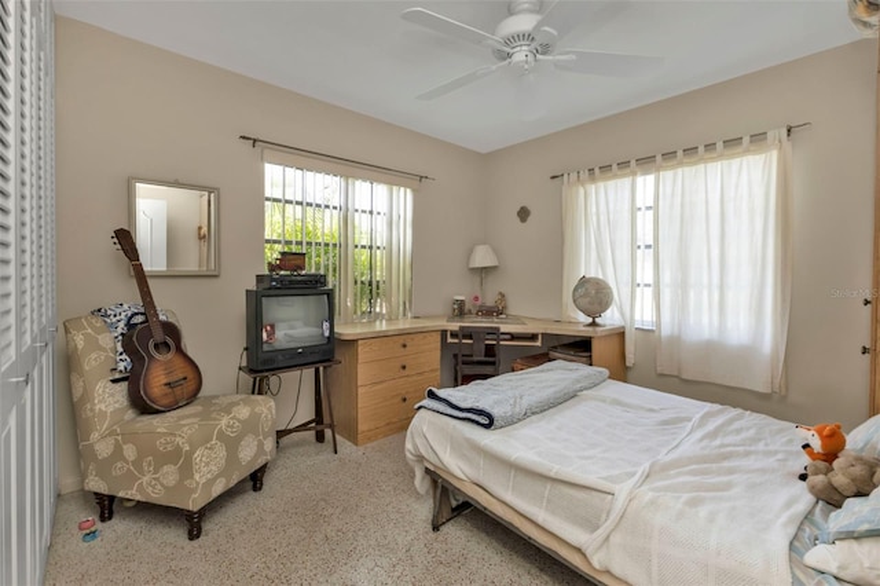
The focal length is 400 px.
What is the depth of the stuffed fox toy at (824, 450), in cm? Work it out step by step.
Endpoints: (802, 425), (802, 481)
True size ≈ 18.4 cm
Apparent size = 481 − 425 = 56 px
Distance from the camera = focal length × true size / apparent size = 400 × 18.4 / 56 = 131.4 cm
